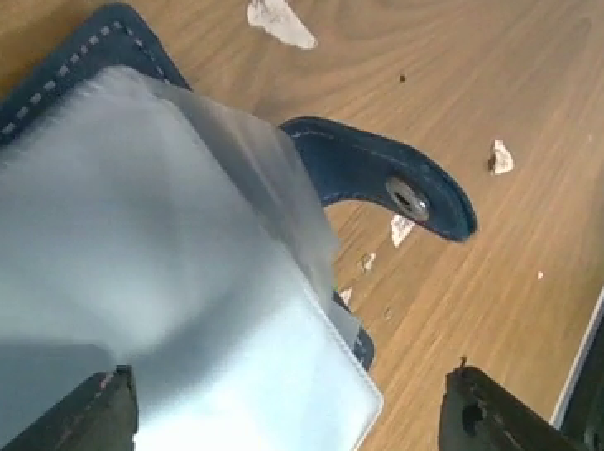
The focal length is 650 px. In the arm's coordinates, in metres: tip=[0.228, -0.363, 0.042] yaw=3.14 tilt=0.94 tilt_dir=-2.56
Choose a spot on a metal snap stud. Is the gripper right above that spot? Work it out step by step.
Metal snap stud: pixel (404, 195)
Spot straight below the gripper: (210, 389)
Offset right in the image ≈ 0.027 m
Offset up in the image ≈ 0.031 m
Image right, in the arm's axes = (cos(yaw), sin(yaw)) = (cos(3.14), sin(3.14)) = (-1.000, 0.002)
Image up, in the arm's axes = (-sin(yaw), cos(yaw)) = (-0.002, -1.000)
Move = offset right × image right + offset up × image up = 0.027 × (-1.000, 0.002) + 0.031 × (-0.002, -1.000) = (-0.027, -0.031) m
New position = tip + move = (0.228, -0.363) + (-0.027, -0.031) = (0.201, -0.394) m
Distance to move = √((-0.027)² + (-0.031)²) = 0.041 m
Lined up (within 0.02 m)? 0.041 ≥ 0.02, so no
